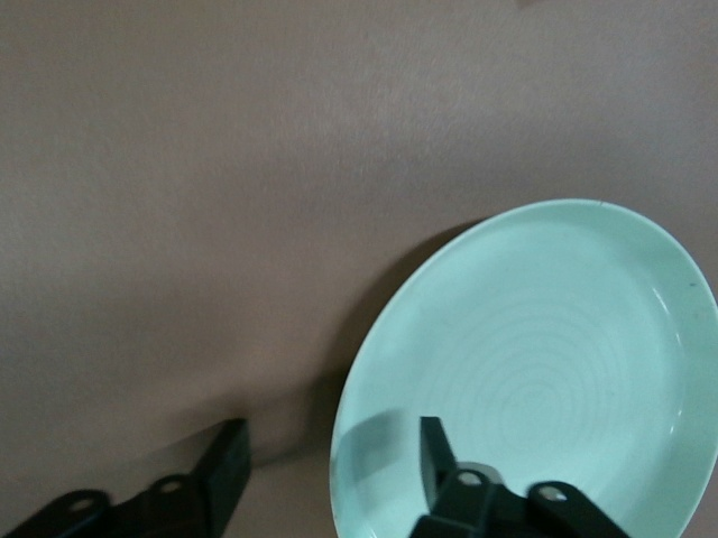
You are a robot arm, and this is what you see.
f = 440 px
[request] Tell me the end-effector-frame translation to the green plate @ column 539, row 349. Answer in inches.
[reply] 3.3 to the right / 1.2 up / 0.7 forward
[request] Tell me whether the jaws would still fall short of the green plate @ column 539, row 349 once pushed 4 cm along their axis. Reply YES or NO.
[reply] NO
